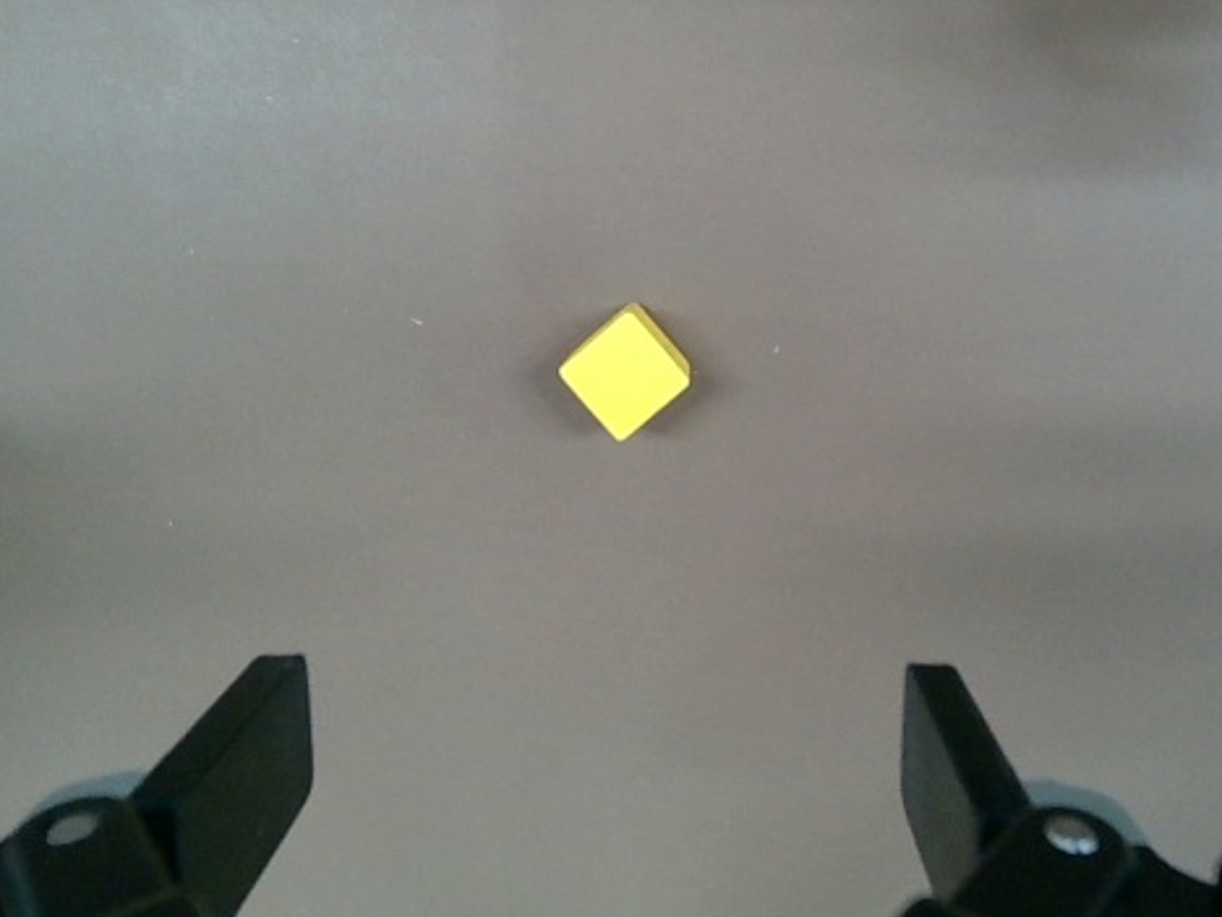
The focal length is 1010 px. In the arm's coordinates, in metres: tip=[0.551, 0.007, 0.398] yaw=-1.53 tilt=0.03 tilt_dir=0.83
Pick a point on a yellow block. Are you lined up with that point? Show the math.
Yellow block: at (627, 369)
Spot straight below the gripper: (670, 373)
Error right in the image ≈ -0.022 m
Error up in the image ≈ 0.003 m
Image right, in the arm's axes = (cos(yaw), sin(yaw)) = (cos(-1.53), sin(-1.53)) = (0.041, -0.999)
Image up, in the arm's axes = (-sin(yaw), cos(yaw)) = (0.999, 0.041)
Move = error right × image right + error up × image up = -0.022 × (0.041, -0.999) + 0.003 × (0.999, 0.041) = (0.002, 0.022) m
New position = tip + move = (0.551, 0.007) + (0.002, 0.022) = (0.553, 0.029) m
Length of the move = √(0.002² + 0.022²) = 0.022 m
Lined up (within 0.02 m)? 0.022 ≥ 0.02, so no
